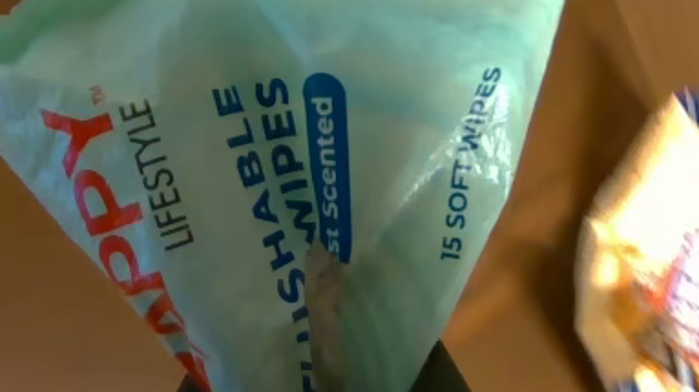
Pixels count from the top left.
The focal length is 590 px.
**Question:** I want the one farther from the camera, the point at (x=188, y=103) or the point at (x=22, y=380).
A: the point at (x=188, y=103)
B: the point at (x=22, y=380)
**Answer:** B

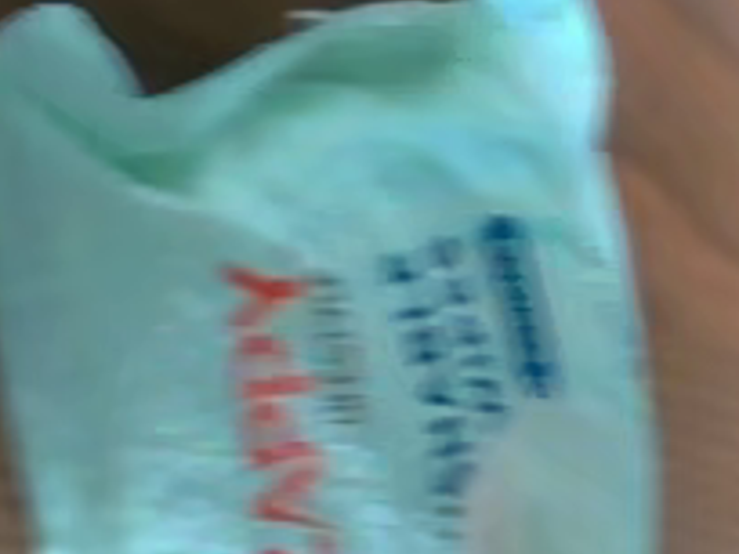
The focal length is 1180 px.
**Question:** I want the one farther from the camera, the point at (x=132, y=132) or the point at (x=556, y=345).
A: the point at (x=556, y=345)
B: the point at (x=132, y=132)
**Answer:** A

